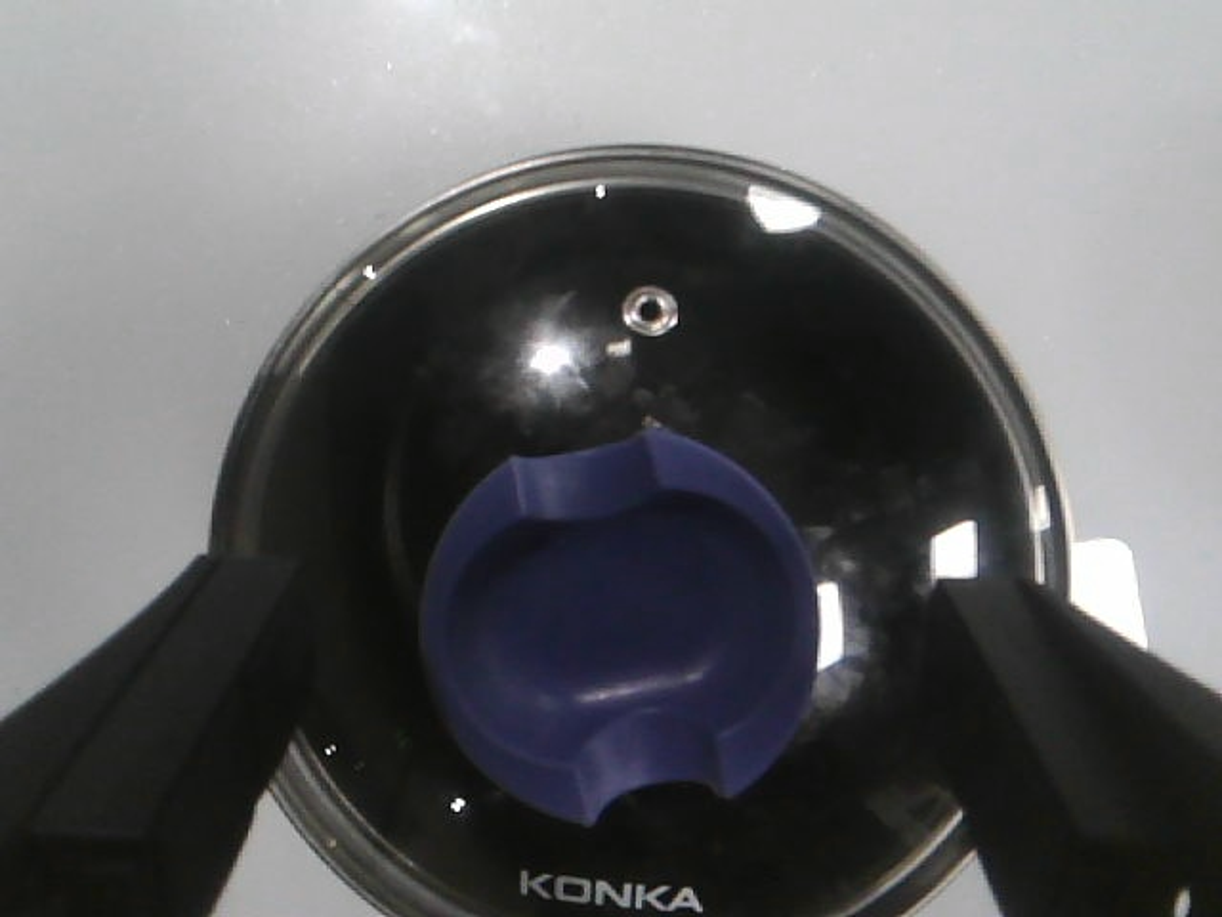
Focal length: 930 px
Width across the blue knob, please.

approx. 61 mm

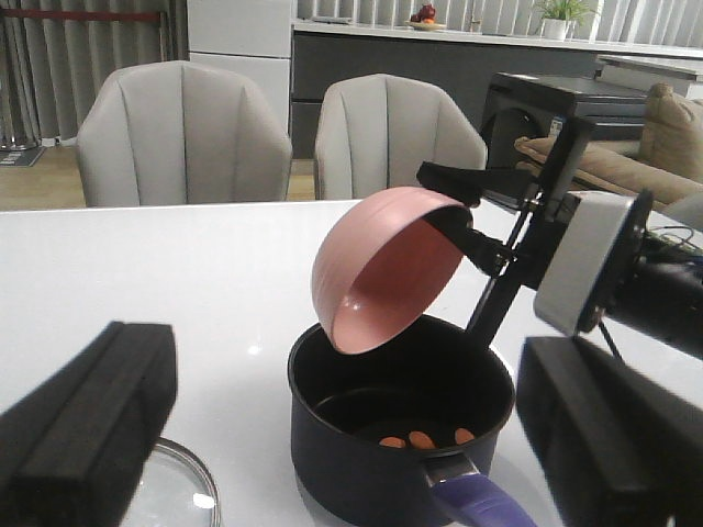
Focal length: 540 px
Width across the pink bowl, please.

approx. 115 mm

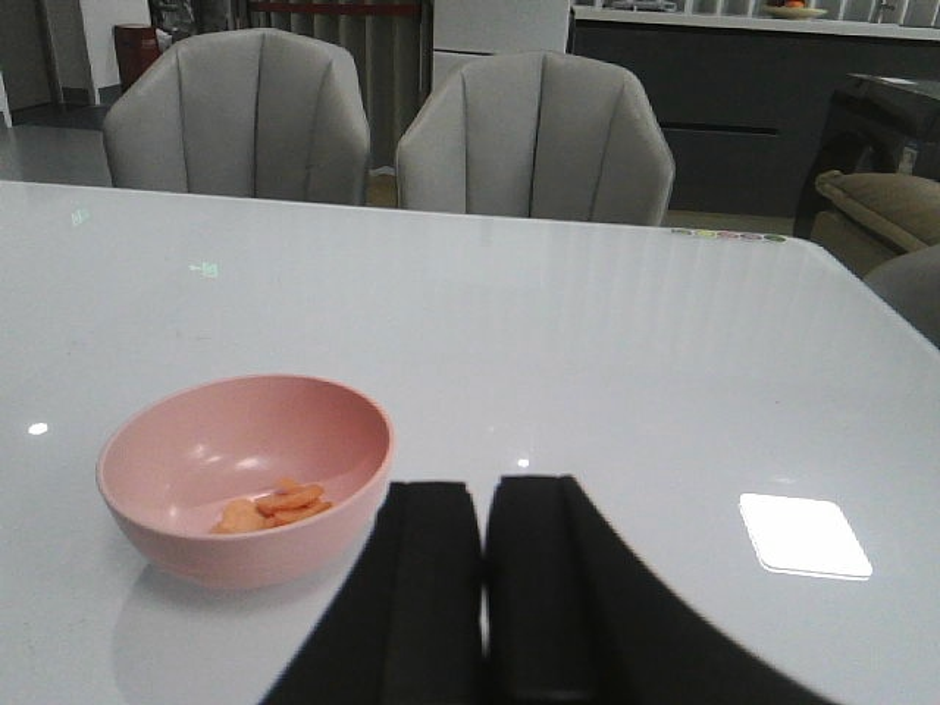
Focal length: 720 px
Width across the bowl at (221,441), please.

approx. 121 mm

